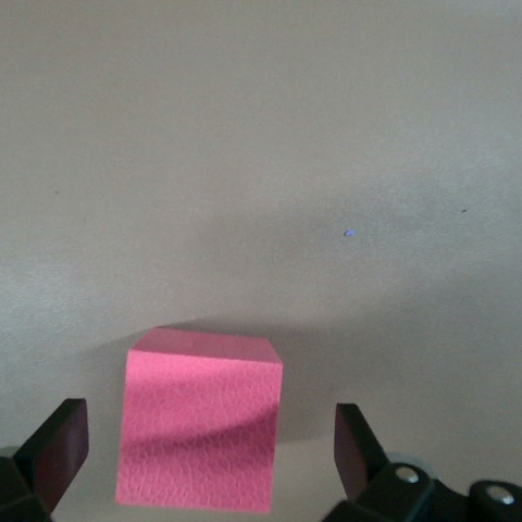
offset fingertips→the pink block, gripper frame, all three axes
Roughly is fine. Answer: 3 millimetres to the left, 13 millimetres up, 2 millimetres back
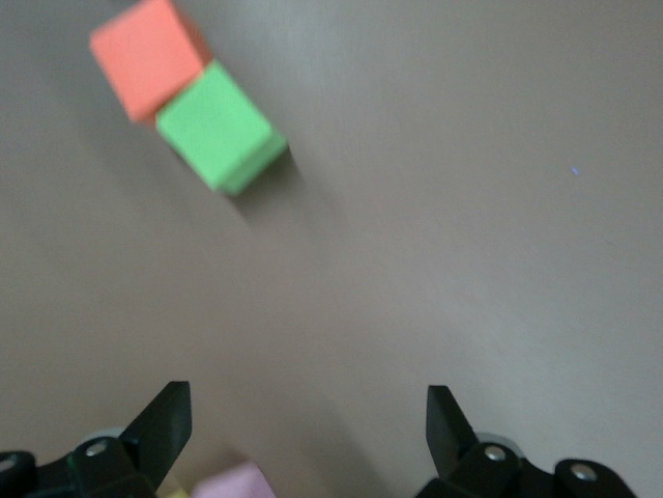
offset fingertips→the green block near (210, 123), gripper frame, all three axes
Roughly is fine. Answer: 73 millimetres to the left, 140 millimetres up, 118 millimetres forward
